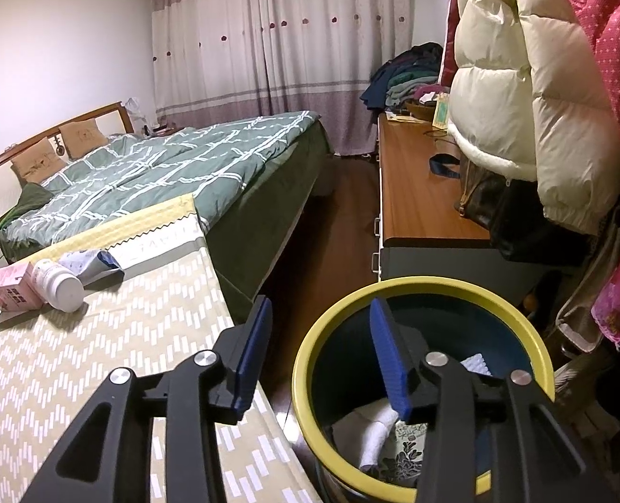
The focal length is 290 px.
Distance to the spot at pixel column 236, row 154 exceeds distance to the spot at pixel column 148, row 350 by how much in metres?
0.99 m
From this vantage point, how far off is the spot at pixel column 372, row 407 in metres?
0.30 m
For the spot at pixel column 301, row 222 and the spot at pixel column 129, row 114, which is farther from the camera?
The spot at pixel column 129, row 114
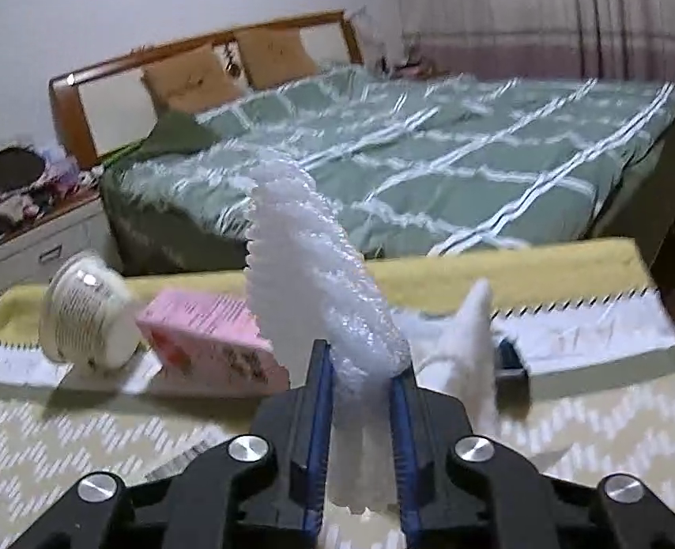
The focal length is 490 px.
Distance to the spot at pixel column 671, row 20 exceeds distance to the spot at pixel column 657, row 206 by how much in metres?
0.78 m
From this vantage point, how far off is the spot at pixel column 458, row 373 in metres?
0.20 m
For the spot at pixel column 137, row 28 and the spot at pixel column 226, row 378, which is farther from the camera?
The spot at pixel column 137, row 28
